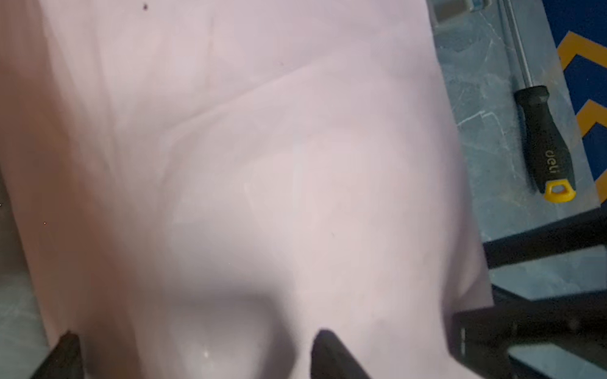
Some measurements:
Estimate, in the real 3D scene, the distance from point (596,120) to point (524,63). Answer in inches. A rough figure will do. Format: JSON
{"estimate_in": 8}
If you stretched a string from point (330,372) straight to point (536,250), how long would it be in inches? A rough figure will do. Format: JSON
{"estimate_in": 6}
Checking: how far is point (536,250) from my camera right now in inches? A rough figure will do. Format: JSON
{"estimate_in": 8}
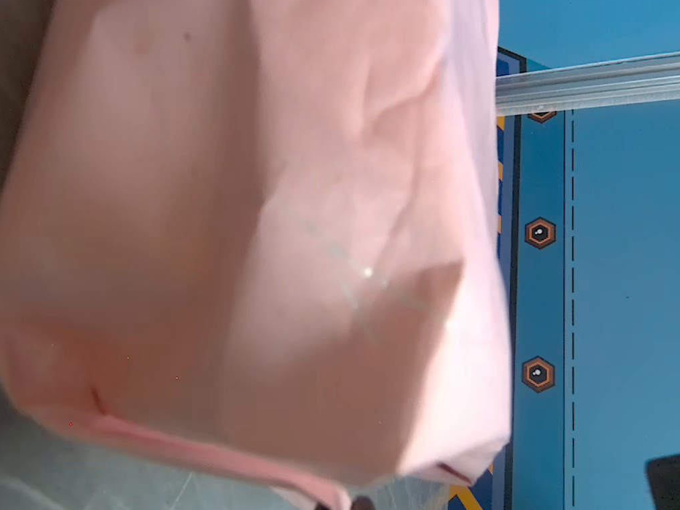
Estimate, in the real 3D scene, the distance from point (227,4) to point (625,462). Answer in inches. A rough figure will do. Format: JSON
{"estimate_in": 28}
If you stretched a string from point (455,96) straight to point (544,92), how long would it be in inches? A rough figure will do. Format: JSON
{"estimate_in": 30}
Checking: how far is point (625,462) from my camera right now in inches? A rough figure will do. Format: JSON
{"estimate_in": 23}
